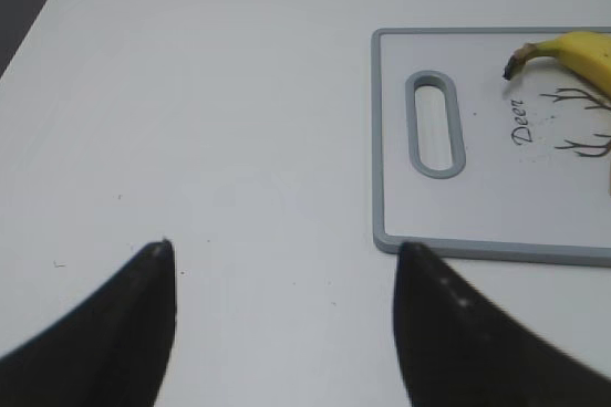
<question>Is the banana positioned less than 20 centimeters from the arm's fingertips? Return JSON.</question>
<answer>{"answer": false}</answer>
